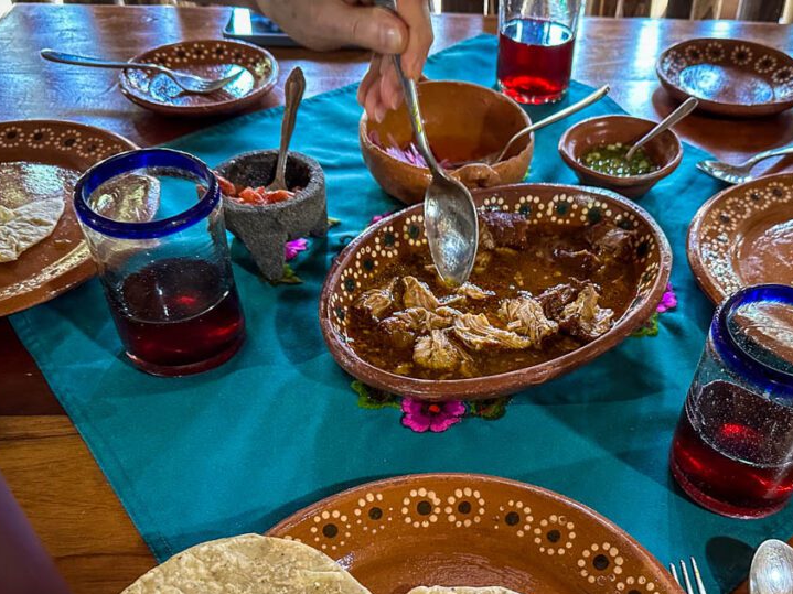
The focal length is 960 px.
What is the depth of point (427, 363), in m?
0.621
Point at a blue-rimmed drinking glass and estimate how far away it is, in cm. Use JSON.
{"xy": [763, 397], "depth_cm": 52.6}
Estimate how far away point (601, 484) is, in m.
0.595
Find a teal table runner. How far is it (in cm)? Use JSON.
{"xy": [372, 435], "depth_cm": 61.9}
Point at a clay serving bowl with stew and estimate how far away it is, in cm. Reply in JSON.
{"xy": [489, 299], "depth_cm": 69.0}
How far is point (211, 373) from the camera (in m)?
0.654
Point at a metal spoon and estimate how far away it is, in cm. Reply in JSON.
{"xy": [178, 77], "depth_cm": 91.4}
